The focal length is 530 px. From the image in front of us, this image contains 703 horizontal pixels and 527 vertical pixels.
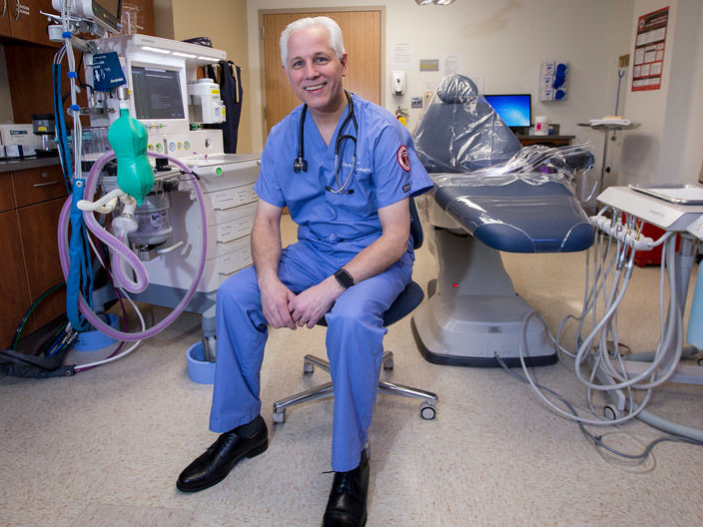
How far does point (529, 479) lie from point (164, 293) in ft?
5.59

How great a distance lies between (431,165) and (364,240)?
955 mm

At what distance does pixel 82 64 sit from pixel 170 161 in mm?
696

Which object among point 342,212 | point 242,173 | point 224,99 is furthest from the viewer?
point 224,99

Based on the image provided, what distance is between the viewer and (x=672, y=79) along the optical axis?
3.52 m

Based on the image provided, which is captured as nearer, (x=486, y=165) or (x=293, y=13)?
(x=486, y=165)

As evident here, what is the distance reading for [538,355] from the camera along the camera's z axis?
2037 mm

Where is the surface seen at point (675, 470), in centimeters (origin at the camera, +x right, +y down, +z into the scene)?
(90, 57, 143)

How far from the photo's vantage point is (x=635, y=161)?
4.01 m

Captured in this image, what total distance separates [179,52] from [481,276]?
62.9 inches

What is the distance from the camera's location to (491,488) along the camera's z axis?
4.54 ft

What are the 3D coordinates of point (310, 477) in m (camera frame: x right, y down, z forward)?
(-0.11, 0.58, 1.44)

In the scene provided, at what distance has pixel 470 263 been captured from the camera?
2262mm

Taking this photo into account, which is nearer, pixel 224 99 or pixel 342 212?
pixel 342 212

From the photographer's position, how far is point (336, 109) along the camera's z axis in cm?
153

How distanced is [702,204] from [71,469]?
1.90m

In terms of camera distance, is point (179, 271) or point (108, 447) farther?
point (179, 271)

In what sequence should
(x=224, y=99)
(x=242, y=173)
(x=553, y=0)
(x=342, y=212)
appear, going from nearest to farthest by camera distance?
(x=342, y=212), (x=242, y=173), (x=224, y=99), (x=553, y=0)

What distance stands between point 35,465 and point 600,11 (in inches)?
201

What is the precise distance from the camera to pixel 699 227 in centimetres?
134

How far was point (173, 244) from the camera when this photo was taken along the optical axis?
7.57 ft

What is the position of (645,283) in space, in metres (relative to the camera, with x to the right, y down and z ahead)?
(1.72, 0.12, 3.03)

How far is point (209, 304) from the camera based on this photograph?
2.38m
